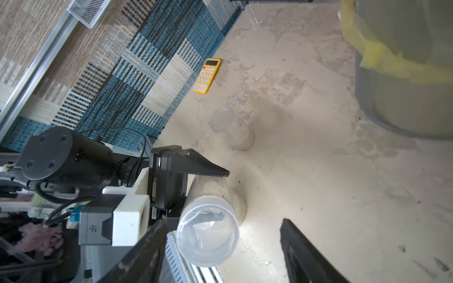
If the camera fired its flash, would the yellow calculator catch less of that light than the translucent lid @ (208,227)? Yes.
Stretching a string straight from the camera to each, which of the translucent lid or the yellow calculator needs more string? The yellow calculator.
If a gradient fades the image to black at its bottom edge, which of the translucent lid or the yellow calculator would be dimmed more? The translucent lid.
